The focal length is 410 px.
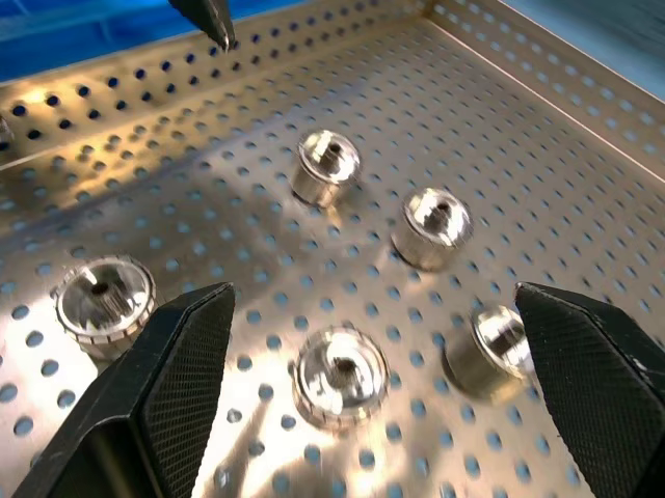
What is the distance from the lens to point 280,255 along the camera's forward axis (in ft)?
0.683

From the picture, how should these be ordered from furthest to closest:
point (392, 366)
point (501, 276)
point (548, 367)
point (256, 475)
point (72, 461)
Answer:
1. point (501, 276)
2. point (392, 366)
3. point (256, 475)
4. point (548, 367)
5. point (72, 461)

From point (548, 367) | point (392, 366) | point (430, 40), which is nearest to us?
point (548, 367)

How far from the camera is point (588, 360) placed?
0.241ft

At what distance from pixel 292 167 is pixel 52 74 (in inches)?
5.05

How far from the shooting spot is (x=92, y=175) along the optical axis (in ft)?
0.715

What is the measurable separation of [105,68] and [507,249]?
24.1 centimetres

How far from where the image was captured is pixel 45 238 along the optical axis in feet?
0.638

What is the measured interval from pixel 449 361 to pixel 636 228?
0.173m

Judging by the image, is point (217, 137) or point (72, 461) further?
point (217, 137)

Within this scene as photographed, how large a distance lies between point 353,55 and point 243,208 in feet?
0.559

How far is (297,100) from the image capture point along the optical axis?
0.274 metres

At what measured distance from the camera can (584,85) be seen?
0.297m

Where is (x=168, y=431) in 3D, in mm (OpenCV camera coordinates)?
(-25, 28, 64)

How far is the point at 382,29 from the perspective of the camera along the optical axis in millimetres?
334

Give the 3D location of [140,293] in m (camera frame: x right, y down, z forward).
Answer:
(-0.075, 0.016, 0.162)

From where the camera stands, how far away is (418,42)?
0.339m

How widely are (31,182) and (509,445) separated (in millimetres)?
265

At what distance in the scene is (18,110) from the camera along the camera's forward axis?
0.648ft

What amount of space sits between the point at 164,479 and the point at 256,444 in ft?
0.353

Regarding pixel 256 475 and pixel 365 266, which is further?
pixel 365 266

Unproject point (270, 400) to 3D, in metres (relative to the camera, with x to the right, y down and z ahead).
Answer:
(-0.025, 0.062, 0.172)

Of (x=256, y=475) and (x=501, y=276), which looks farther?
(x=501, y=276)
